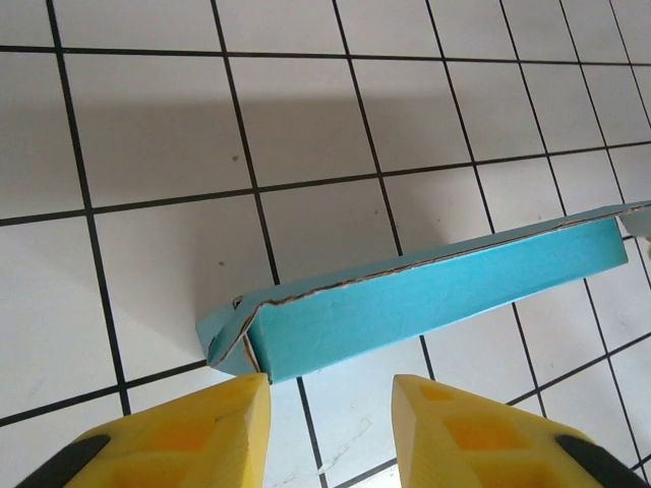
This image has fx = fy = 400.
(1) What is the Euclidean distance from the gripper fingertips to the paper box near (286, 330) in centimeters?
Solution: 4 cm
